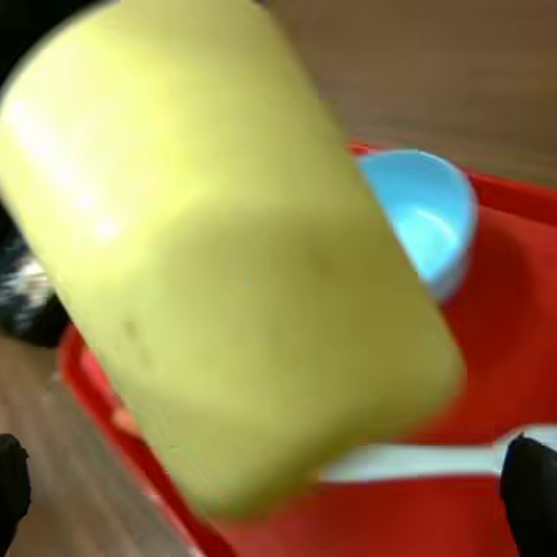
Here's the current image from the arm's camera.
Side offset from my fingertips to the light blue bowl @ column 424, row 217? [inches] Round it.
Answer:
I'd say 4 in right.
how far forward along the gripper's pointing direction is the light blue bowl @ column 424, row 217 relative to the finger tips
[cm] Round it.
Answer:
Estimated 26 cm.
